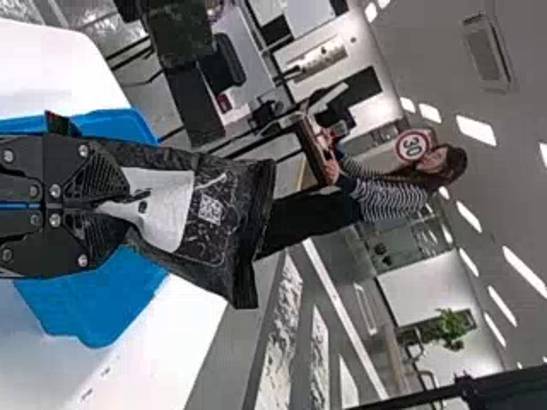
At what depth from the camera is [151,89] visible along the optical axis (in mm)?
2629

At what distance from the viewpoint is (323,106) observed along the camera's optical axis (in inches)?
88.11

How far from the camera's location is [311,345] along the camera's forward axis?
3.66 m

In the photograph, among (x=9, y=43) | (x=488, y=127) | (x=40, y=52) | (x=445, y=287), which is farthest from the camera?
(x=445, y=287)

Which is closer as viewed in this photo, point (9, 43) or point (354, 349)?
point (9, 43)

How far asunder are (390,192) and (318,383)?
2218mm

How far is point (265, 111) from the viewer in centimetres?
443.1

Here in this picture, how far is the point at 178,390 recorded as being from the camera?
1.733ft

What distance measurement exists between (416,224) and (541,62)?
379.8 centimetres

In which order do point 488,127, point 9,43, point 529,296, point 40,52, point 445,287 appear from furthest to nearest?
1. point 445,287
2. point 529,296
3. point 488,127
4. point 40,52
5. point 9,43

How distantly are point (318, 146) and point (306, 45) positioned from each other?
539.5cm

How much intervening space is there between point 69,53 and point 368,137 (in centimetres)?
638.6

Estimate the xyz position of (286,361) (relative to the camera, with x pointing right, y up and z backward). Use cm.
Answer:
(9.5, -122.6, -291.9)

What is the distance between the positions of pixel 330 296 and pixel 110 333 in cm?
505.1

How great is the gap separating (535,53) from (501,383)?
2769 millimetres

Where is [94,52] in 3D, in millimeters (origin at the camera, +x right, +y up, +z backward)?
(-328, 282, -653)

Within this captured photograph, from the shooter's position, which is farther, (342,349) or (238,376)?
(342,349)

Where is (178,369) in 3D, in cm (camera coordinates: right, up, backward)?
(-14.2, -24.7, -54.5)

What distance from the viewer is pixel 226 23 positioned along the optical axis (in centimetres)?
149.4

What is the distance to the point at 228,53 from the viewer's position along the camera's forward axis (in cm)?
143.9

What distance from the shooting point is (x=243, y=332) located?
247.1 centimetres

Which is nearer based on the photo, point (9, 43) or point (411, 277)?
point (9, 43)

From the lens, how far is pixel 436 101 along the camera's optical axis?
5275 millimetres
